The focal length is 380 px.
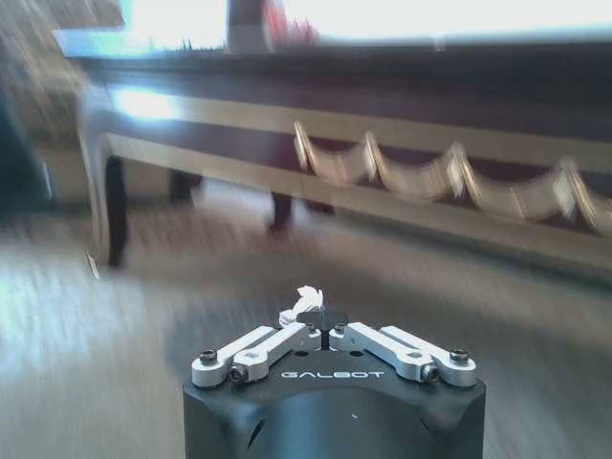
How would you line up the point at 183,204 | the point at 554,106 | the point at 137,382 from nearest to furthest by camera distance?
the point at 554,106
the point at 137,382
the point at 183,204

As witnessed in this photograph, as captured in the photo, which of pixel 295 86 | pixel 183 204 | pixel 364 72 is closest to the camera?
pixel 364 72

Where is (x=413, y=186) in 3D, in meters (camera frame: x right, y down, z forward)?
(0.126, -0.051, 0.419)

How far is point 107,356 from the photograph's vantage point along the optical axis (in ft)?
2.114

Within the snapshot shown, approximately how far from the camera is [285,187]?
52.9 cm

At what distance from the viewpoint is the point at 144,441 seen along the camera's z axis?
488mm

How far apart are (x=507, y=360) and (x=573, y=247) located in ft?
1.777

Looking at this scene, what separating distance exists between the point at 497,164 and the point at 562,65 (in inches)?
3.77

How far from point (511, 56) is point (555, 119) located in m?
0.068

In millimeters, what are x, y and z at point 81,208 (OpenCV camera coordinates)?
(-807, -86, 1368)

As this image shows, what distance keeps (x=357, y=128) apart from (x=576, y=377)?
73.3 centimetres

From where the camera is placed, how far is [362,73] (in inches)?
16.38

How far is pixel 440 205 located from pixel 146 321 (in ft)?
2.039

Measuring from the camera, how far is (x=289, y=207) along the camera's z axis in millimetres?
1473

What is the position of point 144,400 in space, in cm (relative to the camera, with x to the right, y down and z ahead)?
(-23.4, 25.2, 55.7)

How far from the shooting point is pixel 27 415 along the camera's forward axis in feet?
1.666

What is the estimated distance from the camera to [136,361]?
25.14 inches

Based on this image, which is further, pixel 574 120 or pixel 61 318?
pixel 61 318

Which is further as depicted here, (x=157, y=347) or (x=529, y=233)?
(x=157, y=347)

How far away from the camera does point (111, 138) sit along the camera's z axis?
787mm

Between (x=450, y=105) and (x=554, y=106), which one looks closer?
(x=554, y=106)

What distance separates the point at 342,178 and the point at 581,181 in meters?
0.242

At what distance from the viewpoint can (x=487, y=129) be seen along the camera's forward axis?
364 mm
